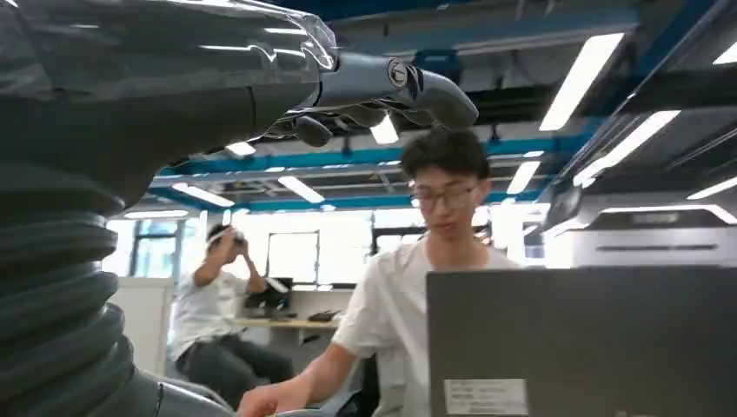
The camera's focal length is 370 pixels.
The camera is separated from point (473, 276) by 12 inches.
